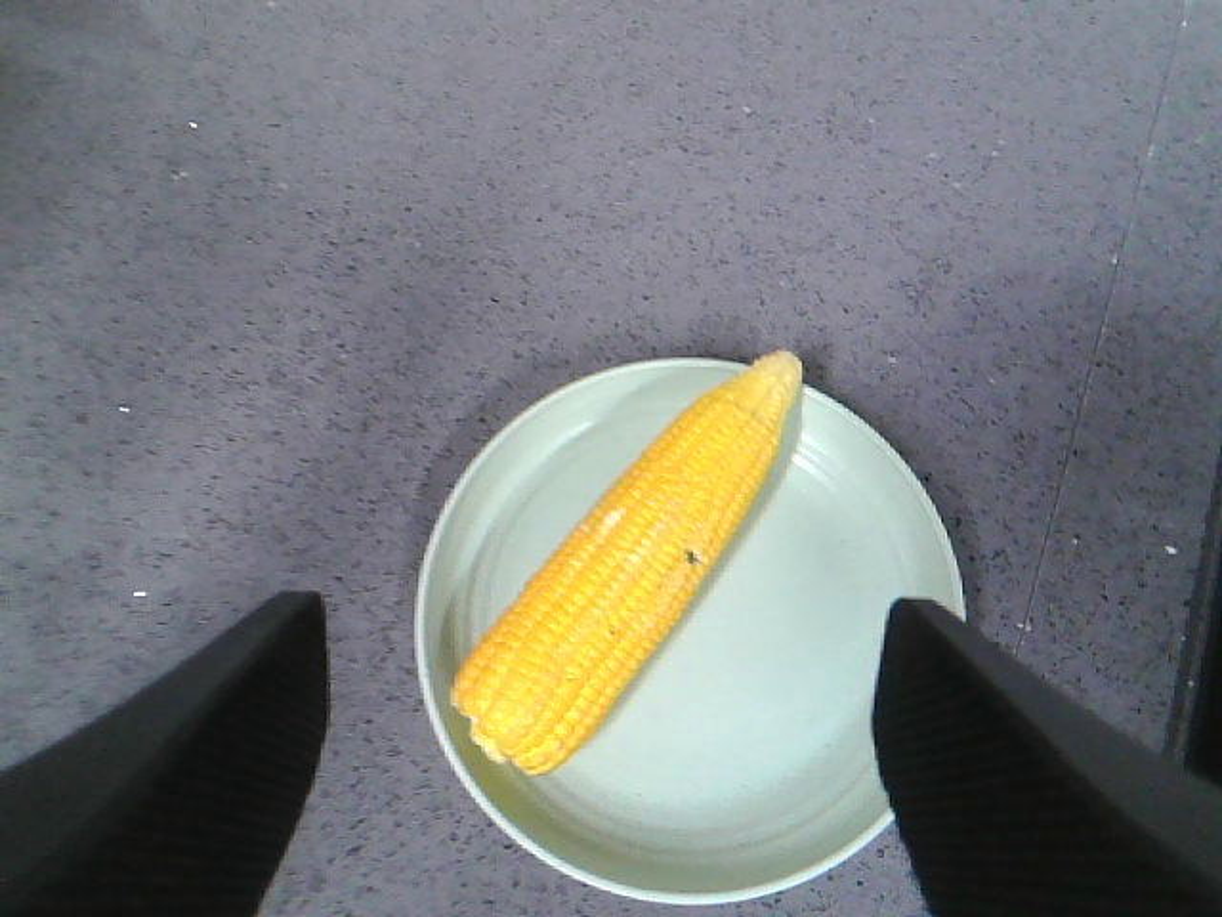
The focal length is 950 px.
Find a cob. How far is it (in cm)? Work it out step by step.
Location: (604, 600)
Edges: (486, 750), (797, 361)
Size in the image = sqrt((797 - 486)**2 + (750 - 361)**2) = 498 px
Physical size ~ 18.0 cm
Depth = focal length * physical size / size in the image = 950 * 18.0 / 498 = 34.3 cm
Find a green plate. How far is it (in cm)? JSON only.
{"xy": [728, 784], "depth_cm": 33.2}
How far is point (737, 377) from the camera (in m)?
0.36
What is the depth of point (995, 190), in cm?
43.5
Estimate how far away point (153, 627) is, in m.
0.38
